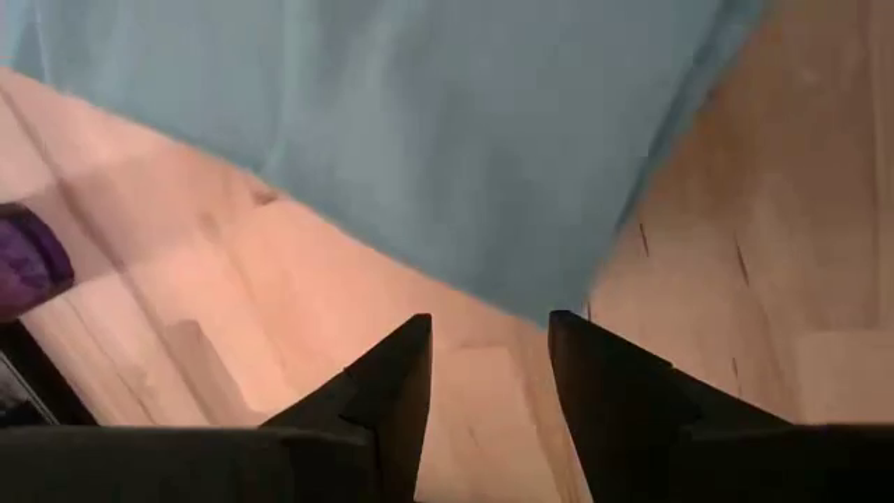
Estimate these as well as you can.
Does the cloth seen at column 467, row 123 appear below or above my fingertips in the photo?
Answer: above
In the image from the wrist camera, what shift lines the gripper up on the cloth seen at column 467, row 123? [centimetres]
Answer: left 0.5 centimeters, then up 4.7 centimeters
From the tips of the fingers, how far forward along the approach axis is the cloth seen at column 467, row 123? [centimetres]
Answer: 4.3 centimeters
